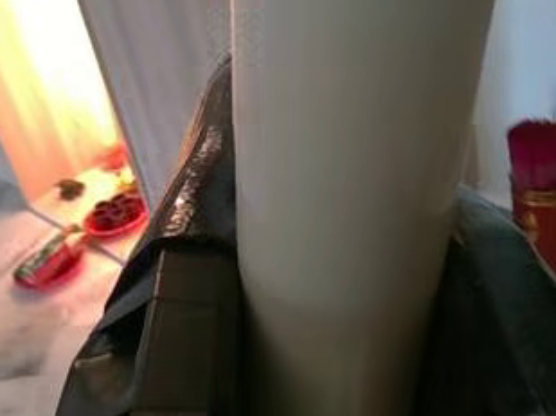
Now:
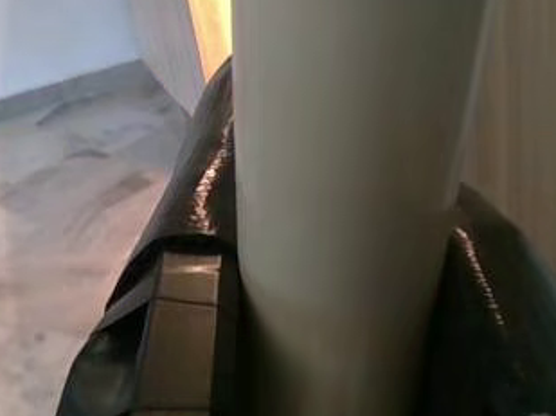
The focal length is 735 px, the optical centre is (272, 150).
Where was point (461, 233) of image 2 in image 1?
on the gripper
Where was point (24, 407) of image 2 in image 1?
out of view
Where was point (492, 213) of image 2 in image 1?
on the gripper
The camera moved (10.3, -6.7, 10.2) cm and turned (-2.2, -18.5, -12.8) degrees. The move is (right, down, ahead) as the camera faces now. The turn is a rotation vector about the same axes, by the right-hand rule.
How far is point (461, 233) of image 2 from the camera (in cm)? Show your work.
In image 1: it moves with the camera, so can't triangulate
Depth by eye ≈ 7.0 cm
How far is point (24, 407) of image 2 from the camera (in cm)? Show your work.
In image 1: out of view, so can't triangulate
Depth by eye ≈ 119.2 cm
